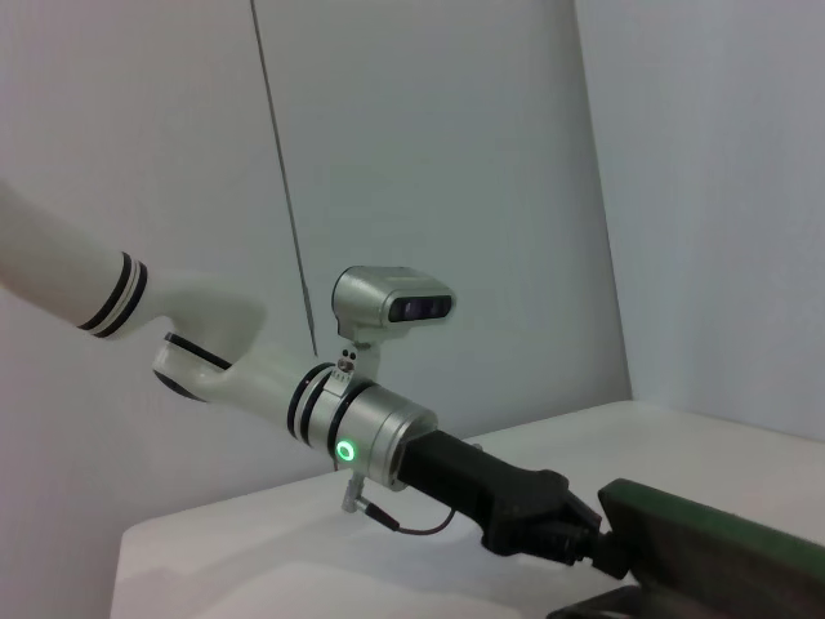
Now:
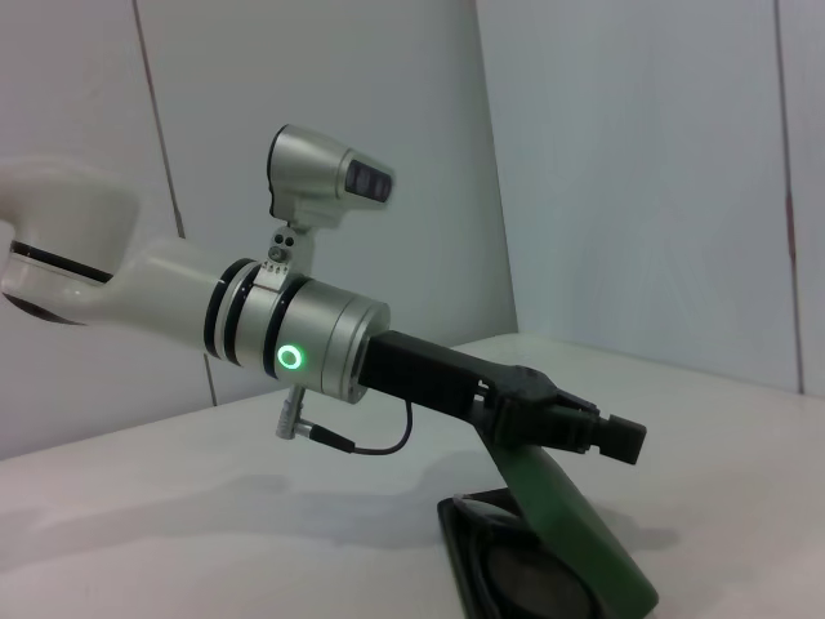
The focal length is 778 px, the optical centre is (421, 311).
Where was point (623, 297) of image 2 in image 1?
[745, 366]
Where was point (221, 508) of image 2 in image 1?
[348, 574]
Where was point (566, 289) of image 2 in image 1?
[683, 357]
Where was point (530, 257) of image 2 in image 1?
[644, 323]
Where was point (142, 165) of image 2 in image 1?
[273, 244]
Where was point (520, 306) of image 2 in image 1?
[633, 372]
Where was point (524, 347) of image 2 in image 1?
[634, 416]
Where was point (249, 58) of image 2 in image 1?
[371, 142]
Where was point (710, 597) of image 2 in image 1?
out of view
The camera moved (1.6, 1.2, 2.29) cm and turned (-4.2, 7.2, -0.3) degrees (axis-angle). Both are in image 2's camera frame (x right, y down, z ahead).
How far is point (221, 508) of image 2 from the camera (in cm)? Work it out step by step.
Same point in image 1: (348, 574)
Lens distortion: small
Without the rotation = (348, 574) rotated by (4.2, -7.2, 0.3) degrees = (249, 516)
Disparity in x = 249 - 221 = 28 px
Pixels from centre = 249 - 421 = -172 px
Depth = (focal length * move right - pixels from centre * move ahead) / disparity = (778 * 1.6 - (-172) * 2.29) / 28 = (1244.8 - (-393.88)) / 28 = 1638.68 / 28 = 58.5 cm
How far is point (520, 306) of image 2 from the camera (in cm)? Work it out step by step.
Same point in image 1: (633, 372)
Lens distortion: small
Without the rotation = (633, 372) rotated by (4.2, -7.2, 0.3) degrees = (530, 315)
Disparity in x = 530 - 520 = 10 px
Pixels from centre = 530 - 421 = 109 px
Depth = (focal length * move right - pixels from centre * move ahead) / disparity = (778 * 1.6 - 109 * 2.29) / 10 = (1244.8 - 249.61) / 10 = 995.19 / 10 = 99.5 cm
